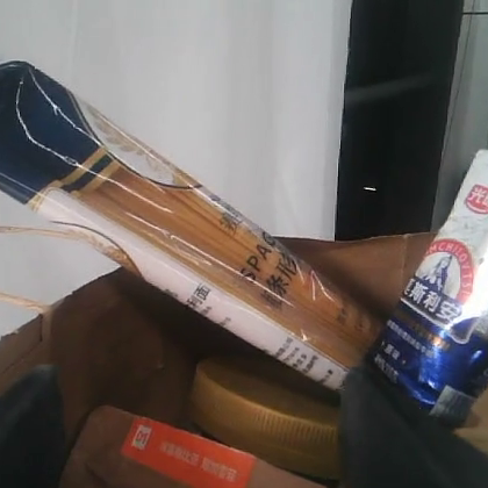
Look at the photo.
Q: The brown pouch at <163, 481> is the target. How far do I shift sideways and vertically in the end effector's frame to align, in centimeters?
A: In the end effector's frame, pointing the fingers straight at the brown pouch at <163, 481> calls for a shift of 1.3 cm to the left and 7.4 cm down.
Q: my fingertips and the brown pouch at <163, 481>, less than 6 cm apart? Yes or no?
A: No
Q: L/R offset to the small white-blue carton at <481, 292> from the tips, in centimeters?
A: The TCP must translate sideways to align with the small white-blue carton at <481, 292>, by 10.0 cm to the right.
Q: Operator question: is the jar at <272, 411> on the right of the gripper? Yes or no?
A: Yes
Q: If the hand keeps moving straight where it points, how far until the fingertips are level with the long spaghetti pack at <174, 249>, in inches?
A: The forward distance from the fingertips along the tool axis to the long spaghetti pack at <174, 249> is 4.1 in.
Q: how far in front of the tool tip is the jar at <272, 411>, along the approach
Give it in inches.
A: For the fingertips to be even with the jar at <272, 411>, the arm must advance 3.1 in.
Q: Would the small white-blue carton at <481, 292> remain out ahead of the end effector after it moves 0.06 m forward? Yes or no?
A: Yes
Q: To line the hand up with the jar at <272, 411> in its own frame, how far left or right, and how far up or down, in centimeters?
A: The in-plane displacement from the gripper axis to the jar at <272, 411> amounts to 2.7 cm to the right and 5.8 cm down.
